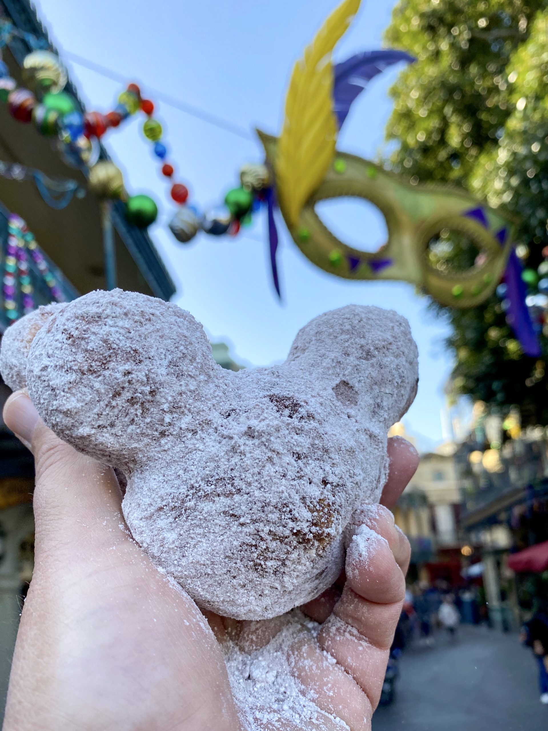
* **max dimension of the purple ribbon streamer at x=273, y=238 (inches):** 19.7
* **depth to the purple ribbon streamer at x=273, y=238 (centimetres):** 298.7
